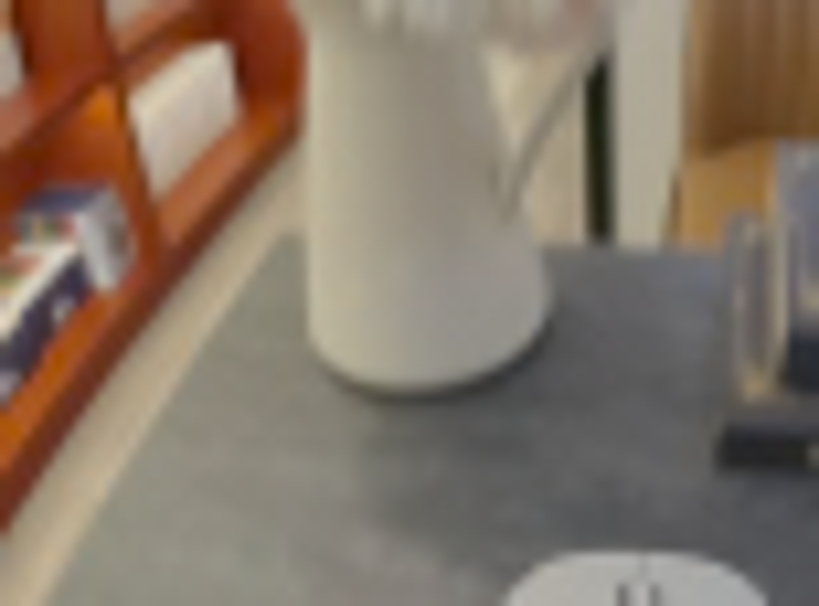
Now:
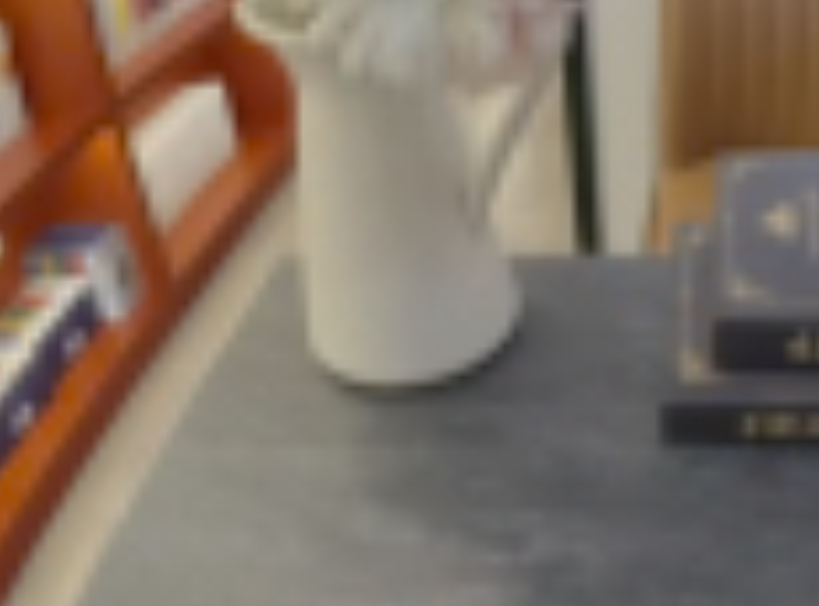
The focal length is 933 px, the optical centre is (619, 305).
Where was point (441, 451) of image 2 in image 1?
[460, 467]
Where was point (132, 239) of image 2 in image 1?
[127, 204]
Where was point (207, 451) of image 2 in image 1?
[189, 454]
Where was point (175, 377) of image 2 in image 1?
[165, 348]
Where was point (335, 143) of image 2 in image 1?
[350, 104]
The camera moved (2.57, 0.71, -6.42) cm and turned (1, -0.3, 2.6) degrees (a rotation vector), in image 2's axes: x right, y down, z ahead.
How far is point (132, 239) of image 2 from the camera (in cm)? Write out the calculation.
Same point in image 1: (127, 204)
Lens distortion: too large to triangulate
Depth by eye ≈ 173.9 cm
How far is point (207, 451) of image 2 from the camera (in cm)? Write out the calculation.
Same point in image 1: (189, 454)
Lens distortion: too large to triangulate
Depth by eye ≈ 47.9 cm
